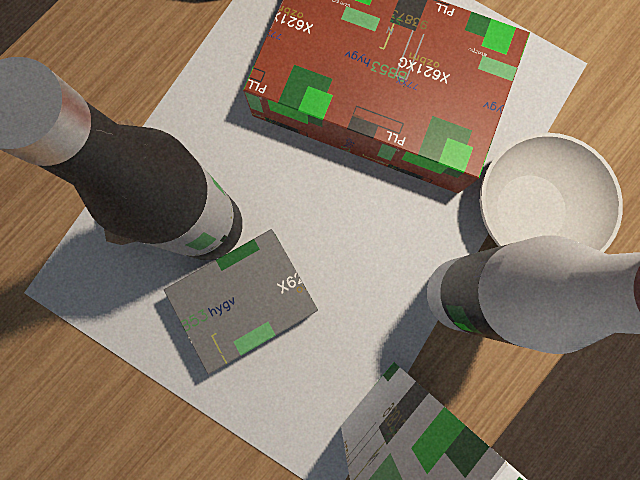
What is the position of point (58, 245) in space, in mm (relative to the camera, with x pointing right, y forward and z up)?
(-219, 358, -5)

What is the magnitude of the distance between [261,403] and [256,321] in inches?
2.97

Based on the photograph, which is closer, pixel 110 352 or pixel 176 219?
pixel 176 219

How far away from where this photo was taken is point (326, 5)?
0.33 m

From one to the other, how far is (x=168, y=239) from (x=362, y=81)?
0.19 m

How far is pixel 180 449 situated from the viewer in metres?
0.34

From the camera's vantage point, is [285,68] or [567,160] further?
[567,160]

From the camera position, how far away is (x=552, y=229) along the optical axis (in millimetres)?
357

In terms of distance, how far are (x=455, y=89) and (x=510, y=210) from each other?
112 mm

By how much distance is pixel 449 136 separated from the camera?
32.0 centimetres

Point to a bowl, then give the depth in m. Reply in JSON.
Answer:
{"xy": [551, 192], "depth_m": 0.361}

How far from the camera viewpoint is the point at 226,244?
0.33m

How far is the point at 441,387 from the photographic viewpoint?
34.7 centimetres

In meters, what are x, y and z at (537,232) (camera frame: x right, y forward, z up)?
(0.182, 0.357, 0.006)

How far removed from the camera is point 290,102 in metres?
0.32

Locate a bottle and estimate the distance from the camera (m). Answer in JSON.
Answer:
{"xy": [115, 165], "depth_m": 0.170}

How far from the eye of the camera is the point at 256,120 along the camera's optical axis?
37.3 cm

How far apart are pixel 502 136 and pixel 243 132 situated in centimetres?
22.5

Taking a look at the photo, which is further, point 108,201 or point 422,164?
point 422,164
